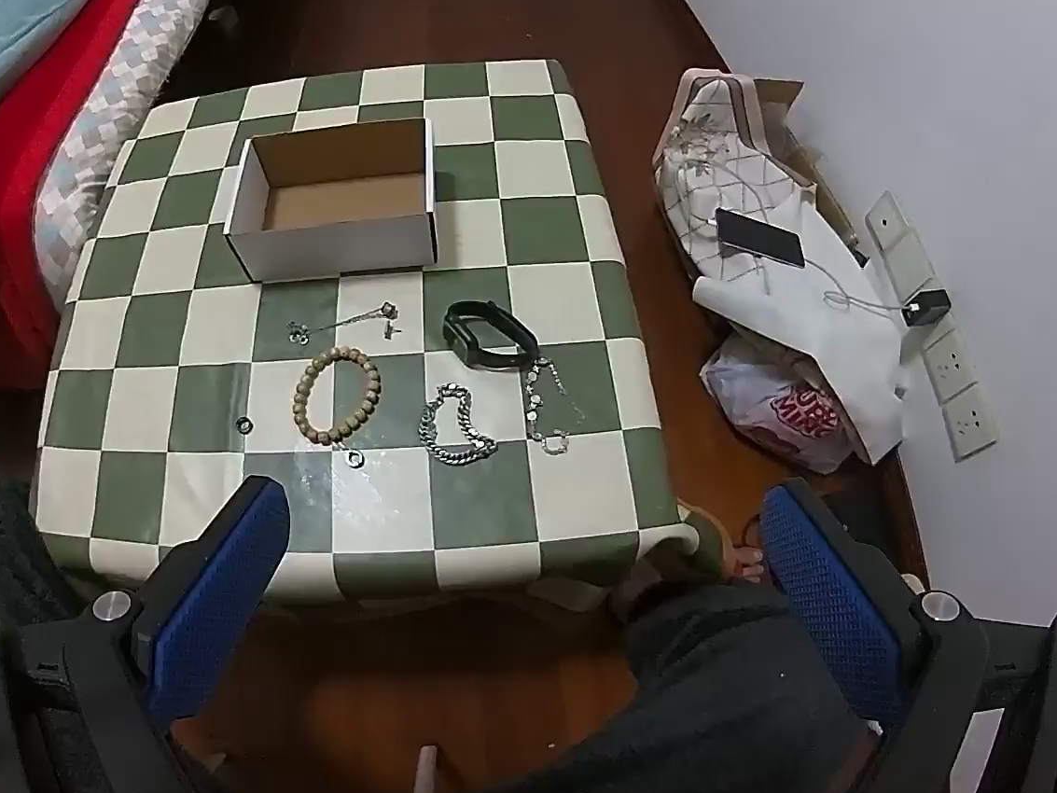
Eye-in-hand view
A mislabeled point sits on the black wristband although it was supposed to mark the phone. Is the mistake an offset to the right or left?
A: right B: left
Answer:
B
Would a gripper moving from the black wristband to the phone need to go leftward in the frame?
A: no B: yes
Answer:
A
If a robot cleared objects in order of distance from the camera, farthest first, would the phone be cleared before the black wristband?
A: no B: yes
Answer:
B
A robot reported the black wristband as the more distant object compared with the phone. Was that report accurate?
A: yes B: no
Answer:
B
